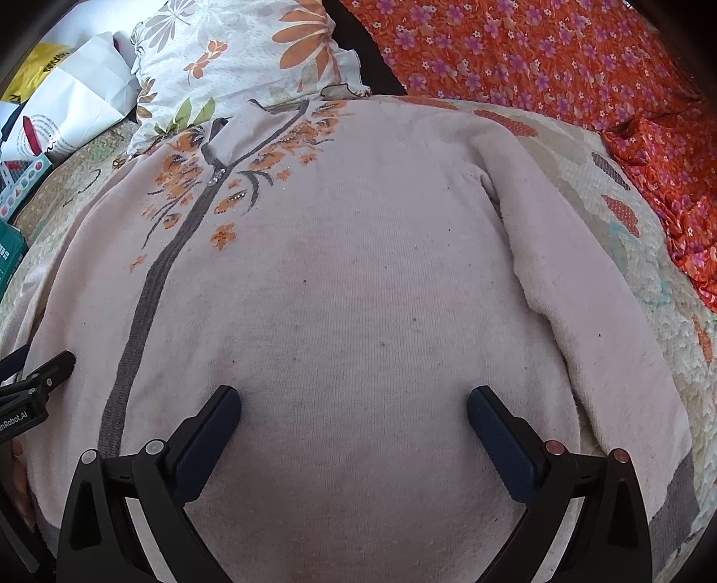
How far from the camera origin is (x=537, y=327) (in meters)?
0.113

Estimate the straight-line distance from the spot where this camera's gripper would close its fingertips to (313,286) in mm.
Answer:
52

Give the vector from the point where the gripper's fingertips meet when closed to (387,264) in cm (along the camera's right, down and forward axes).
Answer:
(1.6, -5.9, 0.9)

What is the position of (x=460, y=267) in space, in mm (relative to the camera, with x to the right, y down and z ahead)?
(56, -21, 136)

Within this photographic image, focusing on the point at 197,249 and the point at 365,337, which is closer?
the point at 365,337

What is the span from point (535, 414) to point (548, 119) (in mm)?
493

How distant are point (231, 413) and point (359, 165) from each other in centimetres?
18.2

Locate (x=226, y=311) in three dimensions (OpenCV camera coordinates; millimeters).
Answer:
(-63, 2, 125)

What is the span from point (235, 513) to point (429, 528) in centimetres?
7.5

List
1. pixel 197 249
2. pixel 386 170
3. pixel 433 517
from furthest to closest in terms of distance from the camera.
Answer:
pixel 386 170 → pixel 197 249 → pixel 433 517

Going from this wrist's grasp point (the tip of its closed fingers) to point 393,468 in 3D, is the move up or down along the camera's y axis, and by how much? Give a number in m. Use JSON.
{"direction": "down", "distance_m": 0.023}

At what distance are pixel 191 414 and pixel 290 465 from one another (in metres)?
0.050

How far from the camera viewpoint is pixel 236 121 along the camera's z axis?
0.248 meters

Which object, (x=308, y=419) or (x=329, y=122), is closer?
(x=308, y=419)

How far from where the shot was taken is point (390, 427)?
98mm

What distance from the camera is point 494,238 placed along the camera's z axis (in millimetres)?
146

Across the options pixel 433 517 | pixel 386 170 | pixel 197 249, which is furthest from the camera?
pixel 386 170

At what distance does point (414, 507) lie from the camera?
0.080 metres

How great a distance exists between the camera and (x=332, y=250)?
0.143 meters

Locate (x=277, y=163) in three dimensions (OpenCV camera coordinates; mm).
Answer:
(-64, -121, 201)

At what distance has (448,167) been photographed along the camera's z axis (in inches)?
7.25

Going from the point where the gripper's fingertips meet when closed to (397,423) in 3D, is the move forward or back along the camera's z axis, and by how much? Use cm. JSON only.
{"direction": "back", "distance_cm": 3.1}

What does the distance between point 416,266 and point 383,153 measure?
0.394 ft

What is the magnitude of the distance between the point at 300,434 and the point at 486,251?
0.436 ft

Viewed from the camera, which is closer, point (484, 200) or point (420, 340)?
point (420, 340)

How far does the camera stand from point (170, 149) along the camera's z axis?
0.242 metres

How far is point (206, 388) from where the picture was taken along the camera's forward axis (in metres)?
0.106
